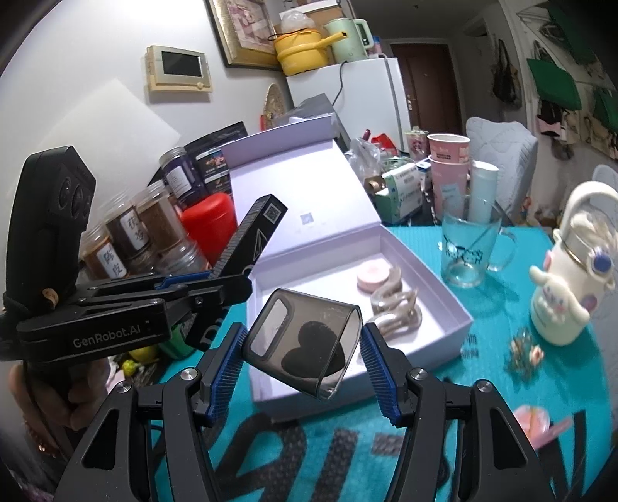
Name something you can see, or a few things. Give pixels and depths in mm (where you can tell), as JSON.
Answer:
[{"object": "small brooch", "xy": [521, 349]}, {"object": "white character bottle", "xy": [564, 285]}, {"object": "glass mug", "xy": [467, 247]}, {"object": "smoky grey clear case", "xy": [304, 341]}, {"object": "pink round compact", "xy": [372, 276], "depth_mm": 321}]

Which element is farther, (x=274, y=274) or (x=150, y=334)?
(x=274, y=274)

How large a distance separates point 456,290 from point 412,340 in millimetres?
110

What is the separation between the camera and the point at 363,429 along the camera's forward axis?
0.601 ft

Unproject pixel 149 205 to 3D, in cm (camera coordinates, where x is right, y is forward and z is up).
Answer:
(-22.8, 29.1, 8.6)

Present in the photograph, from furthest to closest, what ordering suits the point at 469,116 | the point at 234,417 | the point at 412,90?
the point at 412,90
the point at 469,116
the point at 234,417

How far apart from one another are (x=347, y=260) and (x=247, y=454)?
1.033 ft

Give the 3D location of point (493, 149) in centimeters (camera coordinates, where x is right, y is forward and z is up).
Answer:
(60.5, 51.0, 36.5)

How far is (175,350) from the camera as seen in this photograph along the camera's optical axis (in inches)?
11.51

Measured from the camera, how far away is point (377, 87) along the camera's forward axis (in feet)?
2.53

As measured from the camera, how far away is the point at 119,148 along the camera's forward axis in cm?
30.9

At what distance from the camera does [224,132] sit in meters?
0.42

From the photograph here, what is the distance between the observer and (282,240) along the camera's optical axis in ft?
1.20

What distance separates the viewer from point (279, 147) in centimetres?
43.4

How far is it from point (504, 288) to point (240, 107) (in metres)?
0.93

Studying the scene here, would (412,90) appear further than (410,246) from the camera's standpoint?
Yes

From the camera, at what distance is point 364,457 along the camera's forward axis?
159 mm

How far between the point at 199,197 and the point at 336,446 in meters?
0.43
